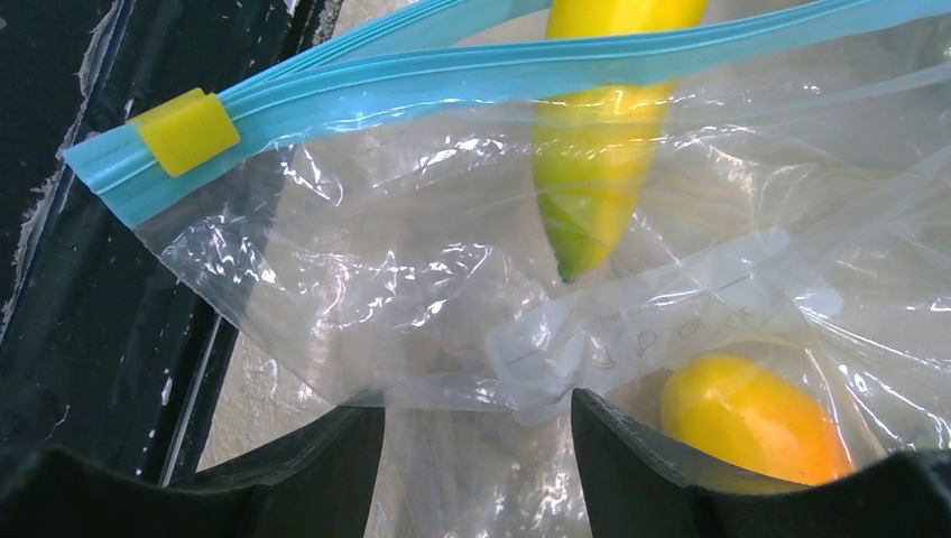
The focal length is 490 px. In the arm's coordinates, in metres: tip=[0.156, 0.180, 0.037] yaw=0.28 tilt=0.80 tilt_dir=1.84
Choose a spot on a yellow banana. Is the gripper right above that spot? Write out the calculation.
Yellow banana: at (572, 146)
Spot straight below the gripper: (476, 379)
Error right in the image ≈ 0.035 m
Error up in the image ≈ 0.083 m
Image right, in the arm's axes = (cos(yaw), sin(yaw)) = (cos(0.28), sin(0.28)) = (0.961, 0.276)
Image up, in the arm's axes = (-sin(yaw), cos(yaw)) = (-0.276, 0.961)
Move = error right × image right + error up × image up = 0.035 × (0.961, 0.276) + 0.083 × (-0.276, 0.961) = (0.011, 0.089) m
New position = tip + move = (0.156, 0.180) + (0.011, 0.089) = (0.167, 0.269) m
Length of the move = √(0.011² + 0.089²) = 0.090 m
Lined up (within 0.02 m)? 0.090 ≥ 0.02, so no
